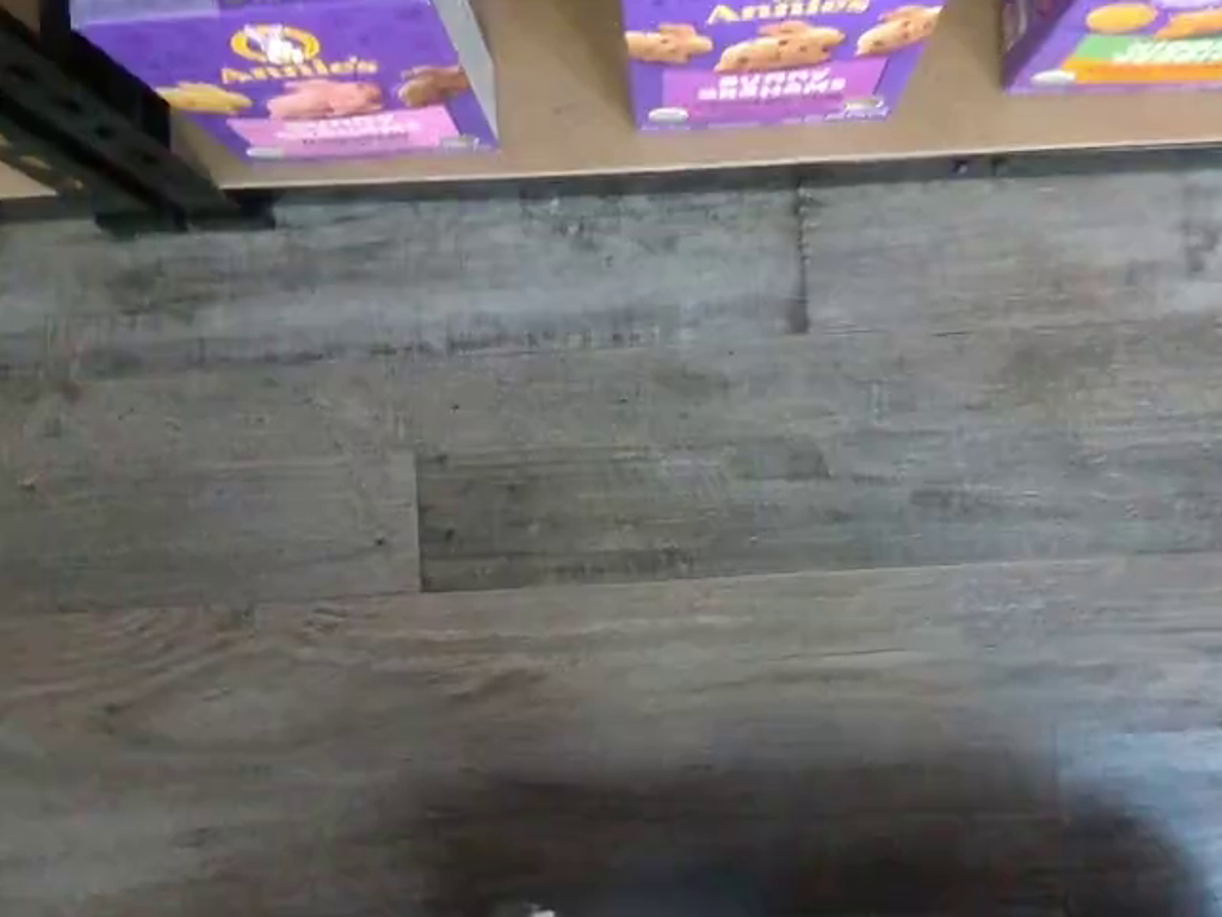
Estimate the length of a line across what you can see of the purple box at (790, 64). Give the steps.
Actual size ≈ 13.6 cm
Opposite edges: (631, 64), (915, 64)
Size in pixels = 915 - 631 = 284 px
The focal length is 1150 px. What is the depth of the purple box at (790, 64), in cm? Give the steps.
Depth = focal length × actual size / size in pixels = 1150 × 13.6 / 284 = 55.1 cm
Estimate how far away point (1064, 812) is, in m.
0.664
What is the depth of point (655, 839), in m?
0.675
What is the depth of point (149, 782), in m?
0.693
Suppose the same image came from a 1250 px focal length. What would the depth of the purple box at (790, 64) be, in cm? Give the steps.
Depth = focal length × actual size / size in pixels = 1250 × 13.6 / 284 = 59.9 cm
